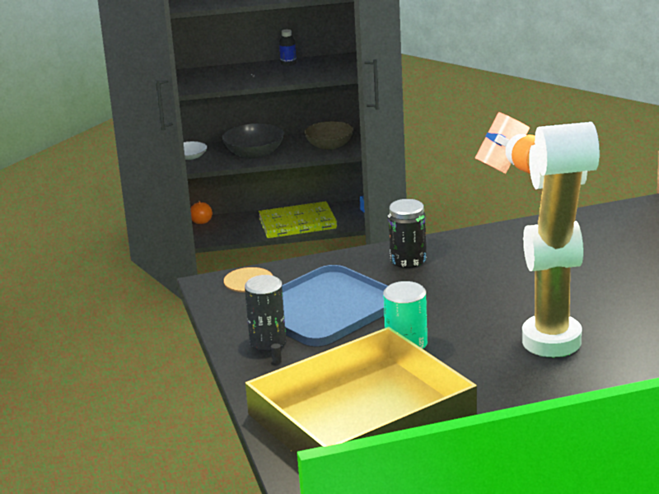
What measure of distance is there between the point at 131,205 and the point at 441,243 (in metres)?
1.827

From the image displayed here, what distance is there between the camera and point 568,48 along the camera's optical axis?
19.302 ft

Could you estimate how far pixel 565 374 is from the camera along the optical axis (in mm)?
2587

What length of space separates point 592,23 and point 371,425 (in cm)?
361.2

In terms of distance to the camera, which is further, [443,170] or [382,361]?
[443,170]

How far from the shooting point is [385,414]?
2.501 meters

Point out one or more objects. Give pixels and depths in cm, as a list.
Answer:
- bin (358,393): 256.4 cm
- tray (330,305): 284.3 cm

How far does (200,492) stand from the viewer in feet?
12.088

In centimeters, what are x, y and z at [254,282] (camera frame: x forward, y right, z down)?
(268.5, -13.2, 6.3)

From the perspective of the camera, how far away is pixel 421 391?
2558 millimetres

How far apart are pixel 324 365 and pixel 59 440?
153.5 centimetres

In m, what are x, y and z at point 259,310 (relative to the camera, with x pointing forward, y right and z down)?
(2.672, -0.122, 0.112)

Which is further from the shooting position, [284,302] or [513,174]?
[513,174]

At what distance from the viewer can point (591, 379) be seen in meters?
2.567

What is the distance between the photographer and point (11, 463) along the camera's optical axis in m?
3.839

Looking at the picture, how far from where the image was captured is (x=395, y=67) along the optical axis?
14.995ft

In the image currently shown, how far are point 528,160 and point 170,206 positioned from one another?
1.869 meters
